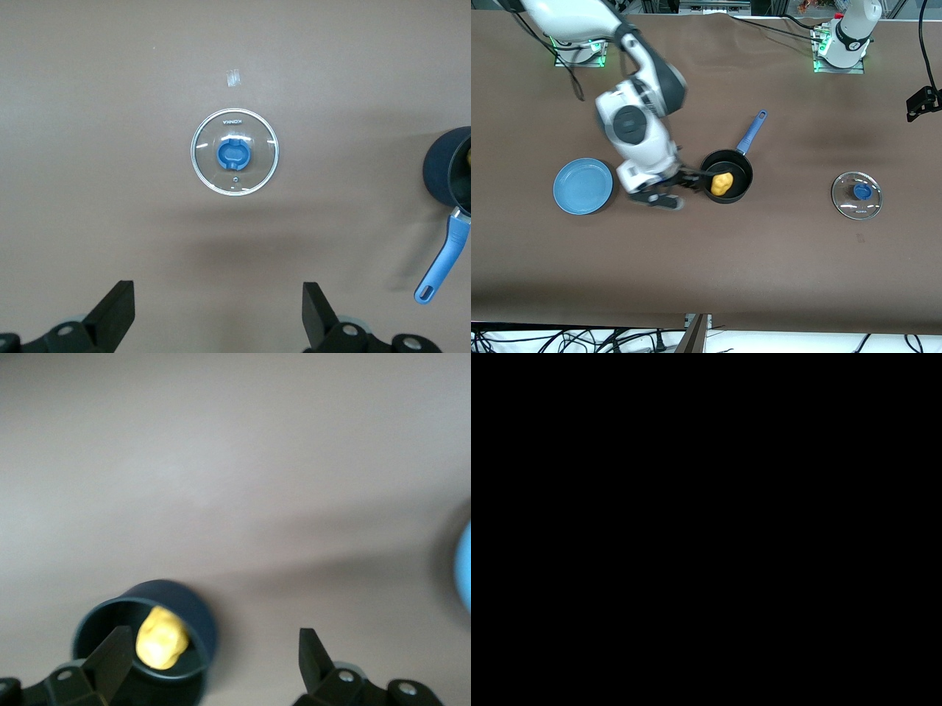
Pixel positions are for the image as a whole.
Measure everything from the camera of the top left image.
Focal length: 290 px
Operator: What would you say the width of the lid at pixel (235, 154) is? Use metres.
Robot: 0.170 metres.
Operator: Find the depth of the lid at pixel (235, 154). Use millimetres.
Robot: 526 millimetres.
